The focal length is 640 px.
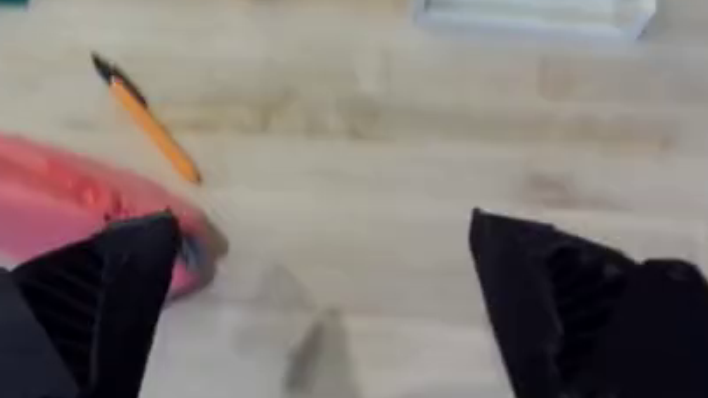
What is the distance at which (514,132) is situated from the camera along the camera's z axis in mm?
502

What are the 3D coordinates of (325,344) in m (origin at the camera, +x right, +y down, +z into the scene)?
(-0.021, 0.101, 0.450)

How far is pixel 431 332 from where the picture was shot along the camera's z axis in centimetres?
45.3

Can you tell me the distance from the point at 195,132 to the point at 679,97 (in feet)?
1.245

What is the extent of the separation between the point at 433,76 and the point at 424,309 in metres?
0.187

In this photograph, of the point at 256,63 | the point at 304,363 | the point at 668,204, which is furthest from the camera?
the point at 256,63

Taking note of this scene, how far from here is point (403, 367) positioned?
445 mm

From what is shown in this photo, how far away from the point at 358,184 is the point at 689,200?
243mm

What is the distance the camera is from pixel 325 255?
18.50 inches

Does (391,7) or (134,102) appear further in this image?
(391,7)

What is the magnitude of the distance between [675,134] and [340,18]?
0.910 ft

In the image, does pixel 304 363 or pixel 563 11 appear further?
pixel 563 11

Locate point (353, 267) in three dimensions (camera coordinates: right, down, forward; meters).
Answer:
(-0.001, 0.049, 0.467)

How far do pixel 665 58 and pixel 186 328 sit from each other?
426 millimetres

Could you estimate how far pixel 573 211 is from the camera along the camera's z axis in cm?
48.1

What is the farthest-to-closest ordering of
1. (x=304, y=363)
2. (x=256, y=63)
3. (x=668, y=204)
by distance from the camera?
(x=256, y=63) > (x=668, y=204) > (x=304, y=363)

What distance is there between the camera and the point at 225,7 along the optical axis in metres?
0.538

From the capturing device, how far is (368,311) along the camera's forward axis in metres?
0.457

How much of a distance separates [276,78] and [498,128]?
0.181 metres

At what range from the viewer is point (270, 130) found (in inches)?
19.73

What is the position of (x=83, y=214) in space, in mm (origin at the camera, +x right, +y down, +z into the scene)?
(-167, 10, 389)

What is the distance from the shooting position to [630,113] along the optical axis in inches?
19.99

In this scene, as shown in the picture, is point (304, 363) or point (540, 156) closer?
point (304, 363)
